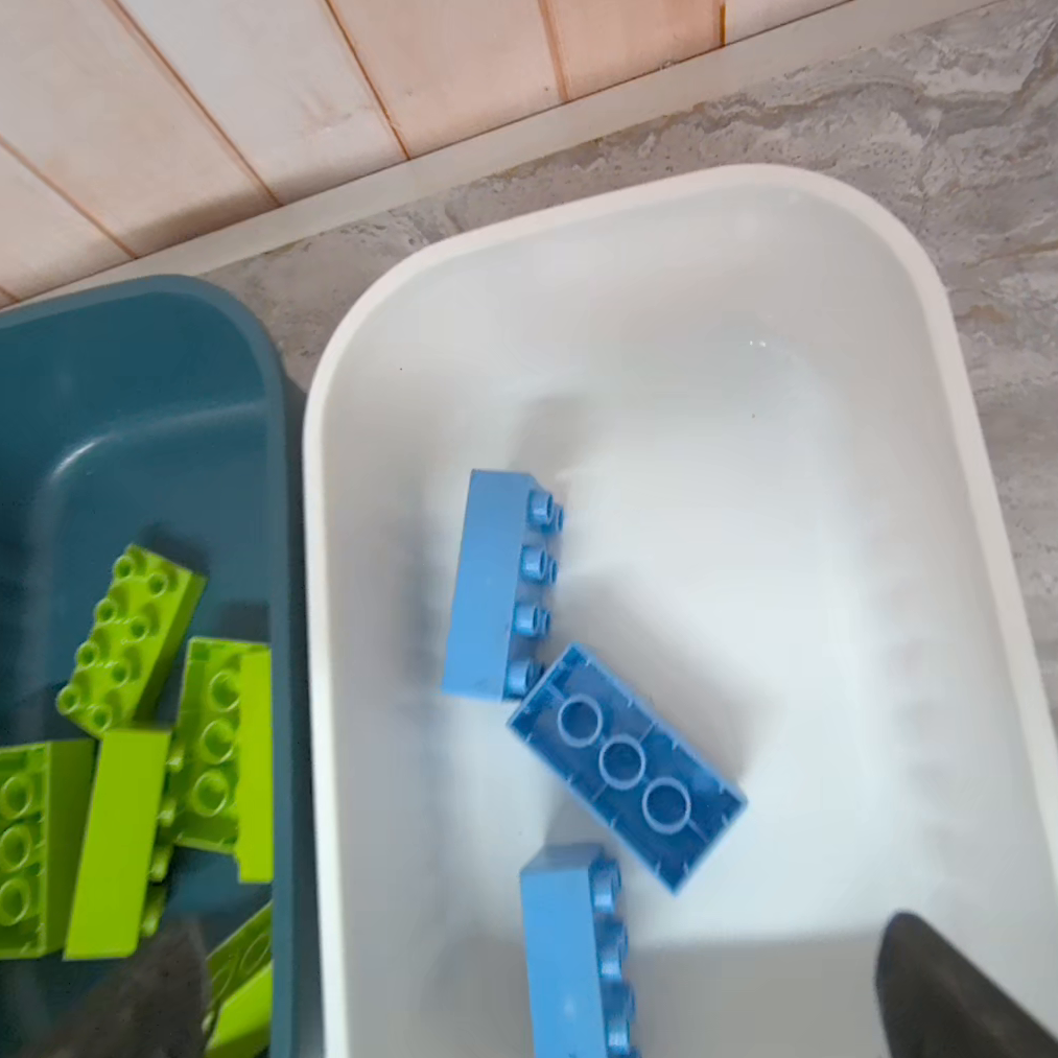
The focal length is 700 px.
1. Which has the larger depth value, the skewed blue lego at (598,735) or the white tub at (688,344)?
white tub
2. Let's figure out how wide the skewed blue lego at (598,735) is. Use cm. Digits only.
3.2
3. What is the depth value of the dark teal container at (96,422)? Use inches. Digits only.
11.0
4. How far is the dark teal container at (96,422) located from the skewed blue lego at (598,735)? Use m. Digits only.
0.231
